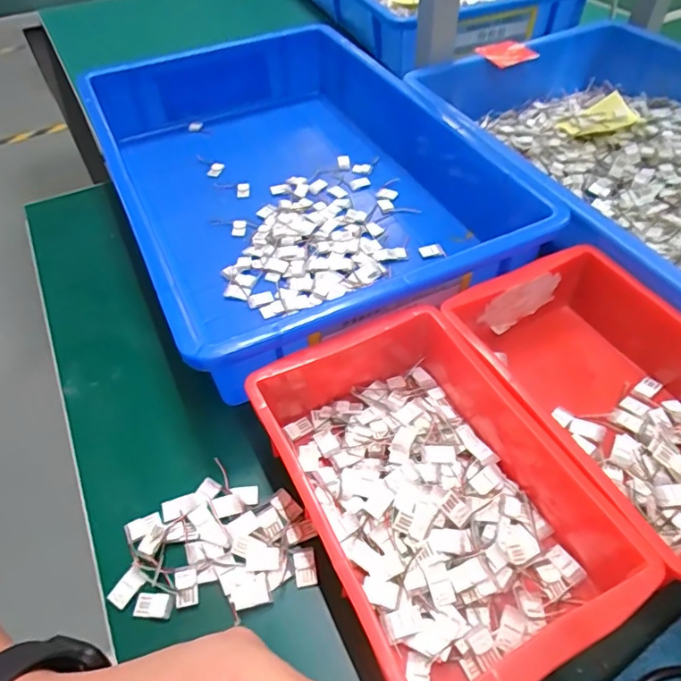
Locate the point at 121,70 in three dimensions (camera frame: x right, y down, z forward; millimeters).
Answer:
(-203, -250, 483)

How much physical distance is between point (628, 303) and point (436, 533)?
22.2 cm

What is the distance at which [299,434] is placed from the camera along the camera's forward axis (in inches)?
13.29

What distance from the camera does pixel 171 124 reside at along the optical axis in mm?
550

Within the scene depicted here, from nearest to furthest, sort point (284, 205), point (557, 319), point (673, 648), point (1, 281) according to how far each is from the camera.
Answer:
1. point (673, 648)
2. point (557, 319)
3. point (284, 205)
4. point (1, 281)

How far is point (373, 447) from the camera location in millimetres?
325

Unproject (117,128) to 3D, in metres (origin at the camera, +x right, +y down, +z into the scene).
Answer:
(-0.224, -0.214, 0.525)

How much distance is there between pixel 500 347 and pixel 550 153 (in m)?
0.237

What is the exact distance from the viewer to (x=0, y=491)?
1.353 meters

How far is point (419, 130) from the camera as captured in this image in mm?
530

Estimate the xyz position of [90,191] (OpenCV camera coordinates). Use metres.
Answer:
(-0.243, -0.145, 0.507)

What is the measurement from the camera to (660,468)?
304 mm

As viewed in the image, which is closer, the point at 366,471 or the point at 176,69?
the point at 366,471

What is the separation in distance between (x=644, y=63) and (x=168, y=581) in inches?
24.88

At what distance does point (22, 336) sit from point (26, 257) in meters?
0.206

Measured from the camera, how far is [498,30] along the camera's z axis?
2.027 feet

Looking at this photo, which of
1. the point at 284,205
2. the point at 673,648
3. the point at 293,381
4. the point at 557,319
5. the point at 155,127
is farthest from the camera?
the point at 155,127

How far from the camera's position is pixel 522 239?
0.359 metres

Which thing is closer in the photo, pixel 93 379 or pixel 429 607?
pixel 429 607

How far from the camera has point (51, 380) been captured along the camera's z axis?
1357 mm

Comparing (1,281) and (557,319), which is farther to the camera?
(1,281)

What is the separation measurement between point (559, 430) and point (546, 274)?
0.340ft

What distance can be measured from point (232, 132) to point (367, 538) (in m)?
0.453
